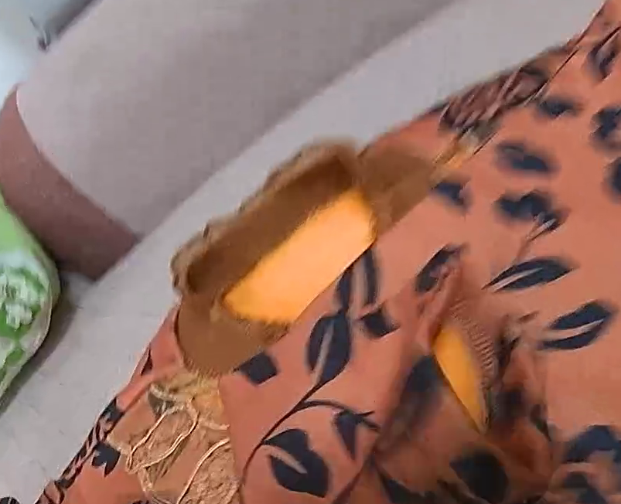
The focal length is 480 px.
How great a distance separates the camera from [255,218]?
10.08 inches

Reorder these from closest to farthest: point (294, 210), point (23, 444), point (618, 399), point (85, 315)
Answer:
point (618, 399) < point (294, 210) < point (23, 444) < point (85, 315)

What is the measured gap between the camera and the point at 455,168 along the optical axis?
0.220m

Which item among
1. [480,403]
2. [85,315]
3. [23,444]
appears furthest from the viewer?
[85,315]

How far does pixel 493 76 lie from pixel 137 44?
319mm

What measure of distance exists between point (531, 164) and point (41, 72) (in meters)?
0.489

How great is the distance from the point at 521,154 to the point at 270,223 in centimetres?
13.3

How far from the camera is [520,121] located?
0.220m

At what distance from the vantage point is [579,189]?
181 mm

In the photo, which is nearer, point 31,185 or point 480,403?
point 480,403

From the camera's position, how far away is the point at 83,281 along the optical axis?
0.475 m

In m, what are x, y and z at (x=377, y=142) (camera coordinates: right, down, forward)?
(0.037, -0.061, 0.257)

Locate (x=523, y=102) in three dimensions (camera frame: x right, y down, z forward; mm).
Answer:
(111, -85, 227)

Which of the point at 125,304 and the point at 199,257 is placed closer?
the point at 199,257

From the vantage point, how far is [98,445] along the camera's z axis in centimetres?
24.6

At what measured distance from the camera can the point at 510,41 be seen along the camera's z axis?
0.295 metres

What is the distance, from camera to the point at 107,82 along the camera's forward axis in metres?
0.414

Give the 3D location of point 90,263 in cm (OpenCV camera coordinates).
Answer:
(-23.3, 0.3, 47.0)

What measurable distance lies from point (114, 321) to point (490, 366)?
30.7 centimetres

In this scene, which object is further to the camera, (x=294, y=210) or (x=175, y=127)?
(x=175, y=127)

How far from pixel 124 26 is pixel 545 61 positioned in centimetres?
37.0

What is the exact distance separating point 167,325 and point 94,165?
9.80 inches

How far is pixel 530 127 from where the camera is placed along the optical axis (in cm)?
21.4
